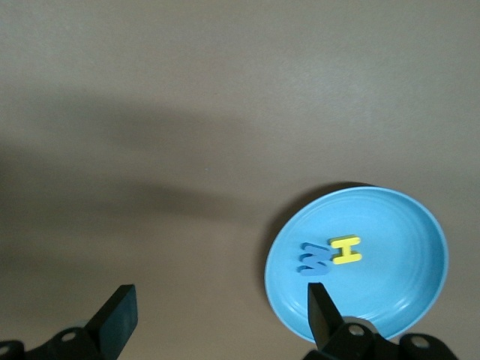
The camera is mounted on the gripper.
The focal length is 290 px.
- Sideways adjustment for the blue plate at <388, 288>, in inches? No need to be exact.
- Right: 7 in
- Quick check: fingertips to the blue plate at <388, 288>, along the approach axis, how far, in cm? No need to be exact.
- 17 cm
